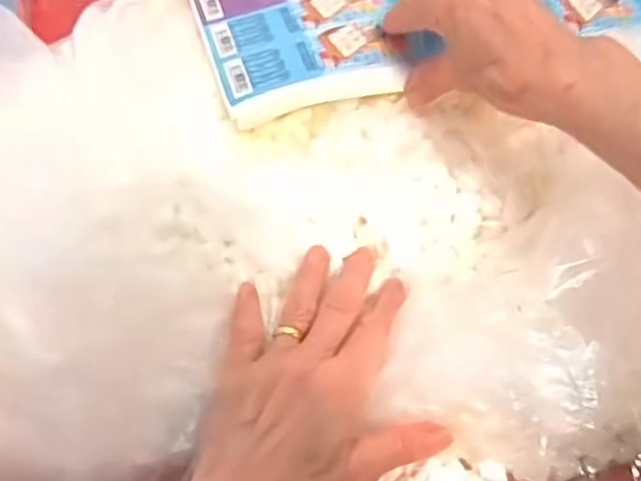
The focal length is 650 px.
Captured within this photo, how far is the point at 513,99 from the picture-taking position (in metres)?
0.32

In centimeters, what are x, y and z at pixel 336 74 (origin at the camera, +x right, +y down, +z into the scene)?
(1.2, -9.9, 41.3)

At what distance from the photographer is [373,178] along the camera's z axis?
38.8cm

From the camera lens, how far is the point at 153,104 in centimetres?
40.6

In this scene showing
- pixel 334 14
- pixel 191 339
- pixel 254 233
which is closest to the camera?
pixel 191 339

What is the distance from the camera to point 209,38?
45.0 cm

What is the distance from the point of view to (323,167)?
394 millimetres

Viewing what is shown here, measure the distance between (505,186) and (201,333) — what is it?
189 mm

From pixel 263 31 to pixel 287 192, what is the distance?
121 millimetres

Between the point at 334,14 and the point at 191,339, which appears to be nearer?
the point at 191,339

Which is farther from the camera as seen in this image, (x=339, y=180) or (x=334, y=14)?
(x=334, y=14)

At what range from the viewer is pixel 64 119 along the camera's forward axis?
379mm

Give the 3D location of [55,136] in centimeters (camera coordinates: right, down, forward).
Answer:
(-13.4, -5.1, 36.7)

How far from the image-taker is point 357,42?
42.2cm

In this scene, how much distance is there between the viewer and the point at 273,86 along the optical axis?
1.341ft

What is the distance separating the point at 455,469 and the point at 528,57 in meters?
0.21

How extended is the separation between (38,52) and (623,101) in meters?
0.33

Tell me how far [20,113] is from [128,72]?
0.237 feet

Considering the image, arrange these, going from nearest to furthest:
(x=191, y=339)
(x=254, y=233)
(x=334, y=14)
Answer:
1. (x=191, y=339)
2. (x=254, y=233)
3. (x=334, y=14)

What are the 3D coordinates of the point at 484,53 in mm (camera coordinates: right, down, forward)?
(84, -93, 335)

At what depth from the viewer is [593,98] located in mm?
288

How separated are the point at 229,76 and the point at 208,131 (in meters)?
0.04
